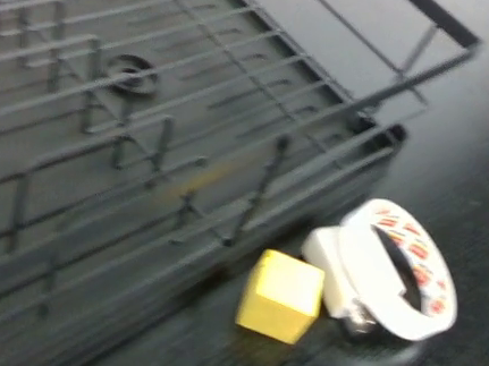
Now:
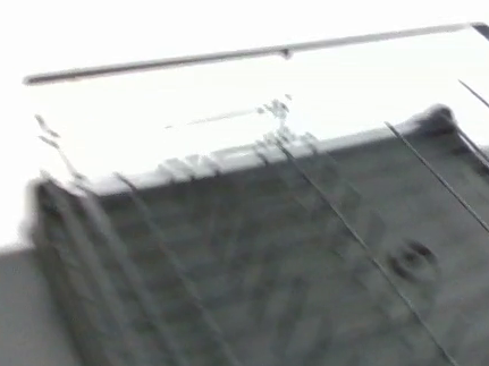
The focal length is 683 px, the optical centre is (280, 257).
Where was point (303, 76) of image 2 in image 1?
out of view
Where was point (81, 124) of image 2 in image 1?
out of view
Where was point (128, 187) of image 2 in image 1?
out of view
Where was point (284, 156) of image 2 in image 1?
out of view
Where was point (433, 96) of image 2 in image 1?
out of view
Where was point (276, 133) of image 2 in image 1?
out of view
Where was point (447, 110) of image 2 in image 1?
out of view
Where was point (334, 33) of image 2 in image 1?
out of view
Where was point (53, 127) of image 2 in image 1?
out of view
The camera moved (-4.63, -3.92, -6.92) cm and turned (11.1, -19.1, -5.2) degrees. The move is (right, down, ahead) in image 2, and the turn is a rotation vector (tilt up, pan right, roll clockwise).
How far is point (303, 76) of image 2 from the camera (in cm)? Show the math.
Match in image 1: out of view, so can't triangulate
Depth ~ 61.8 cm
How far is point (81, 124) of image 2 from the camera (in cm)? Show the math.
Match in image 1: out of view, so can't triangulate
Depth ~ 53.4 cm
